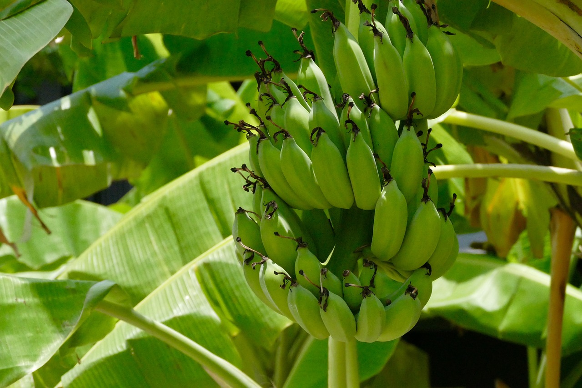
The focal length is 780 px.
Is the green banana at (418, 71) small enough across to fit a 80 mm opening? Answer yes or no. Answer: Yes
Any idea how far the green banana at (418, 71) is from the green stem at (511, 132)? Answer: Around 442 mm.
I need the length of the green banana at (418, 71). Answer: My estimate is 121 mm.
From where the camera stands, is the green stem at (511, 132) or the green banana at (418, 71) closer? Answer: Looks like the green banana.
